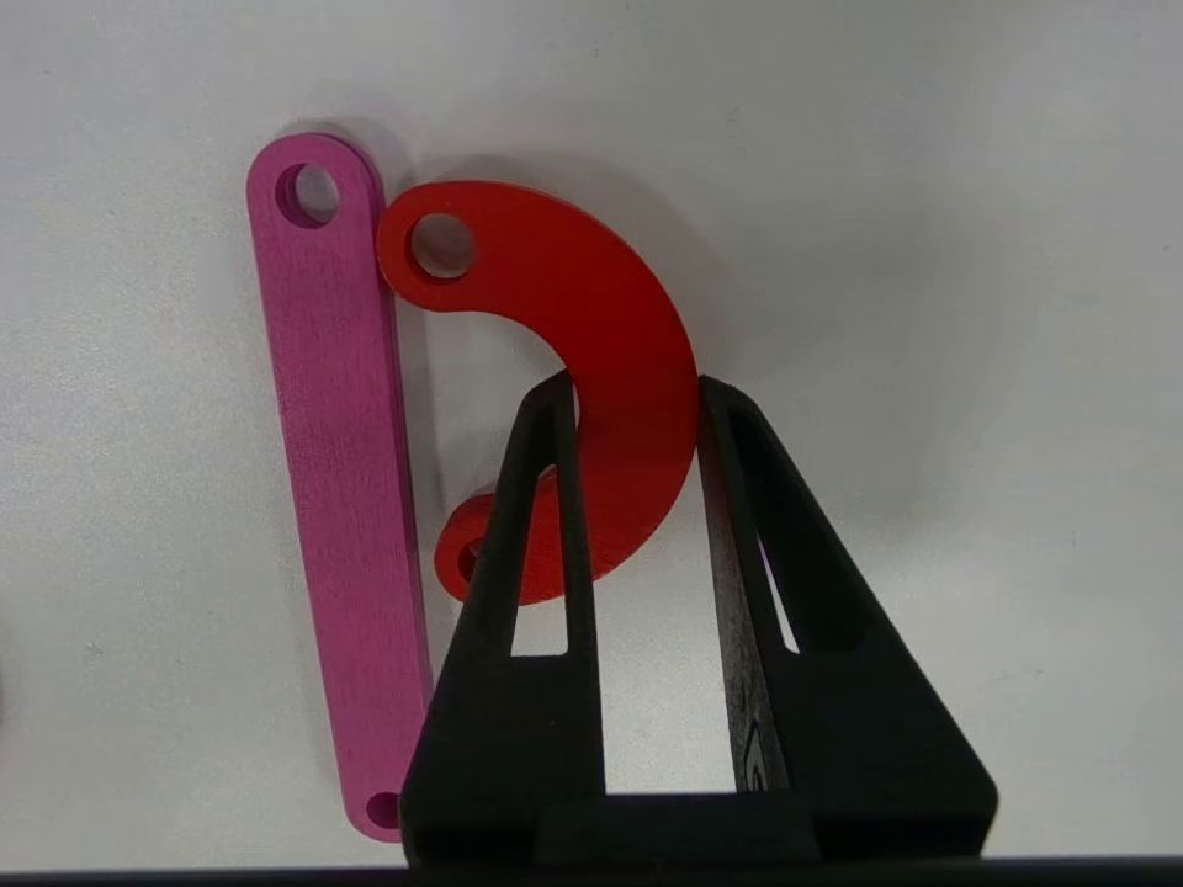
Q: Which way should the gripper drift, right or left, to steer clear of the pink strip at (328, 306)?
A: Right.
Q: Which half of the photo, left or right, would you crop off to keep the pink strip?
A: Right.
